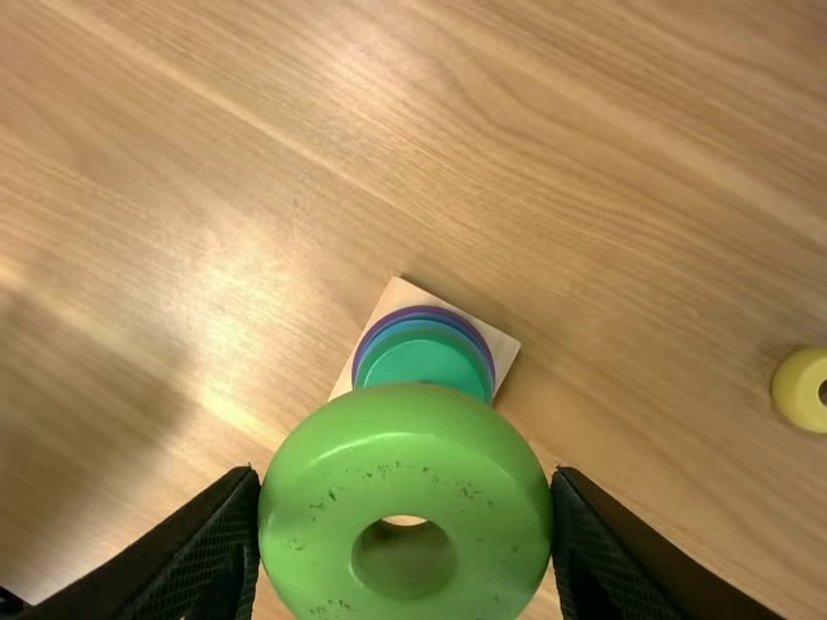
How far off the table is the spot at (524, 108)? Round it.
0 centimeters.
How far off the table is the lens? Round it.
30 centimeters.
